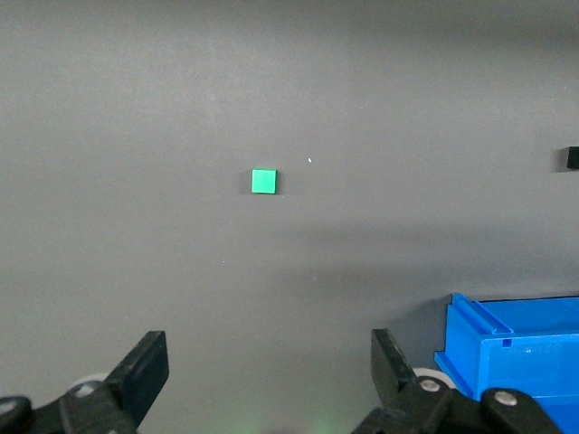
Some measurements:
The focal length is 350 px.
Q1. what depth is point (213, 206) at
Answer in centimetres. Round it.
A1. 58

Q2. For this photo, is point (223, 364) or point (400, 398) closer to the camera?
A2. point (400, 398)

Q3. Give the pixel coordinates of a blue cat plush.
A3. not in the image

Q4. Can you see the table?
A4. yes

